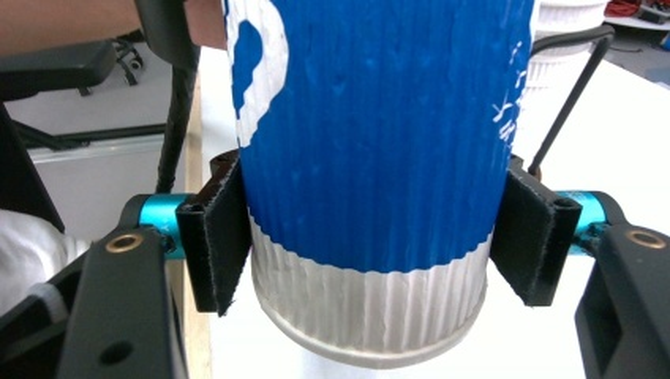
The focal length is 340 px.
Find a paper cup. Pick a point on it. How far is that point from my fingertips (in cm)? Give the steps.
Where the fingertips would meet: pixel (362, 209), depth: about 11.2 cm
Paper cup: pixel (378, 82), depth: about 5.8 cm
Forward = object depth - fingertip depth = 5.8 - 11.2 = -5.4 cm
Right of the fingertips: about -0.1 cm
Down from the fingertips: about -2.4 cm
Straight-line distance = sqrt(forward^2 + right^2 + down^2) = sqrt((-5.4)^2 + (-0.1)^2 + (-2.4)^2) = 5.9 cm
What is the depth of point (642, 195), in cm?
27.3
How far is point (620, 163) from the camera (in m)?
0.302
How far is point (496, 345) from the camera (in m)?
0.187
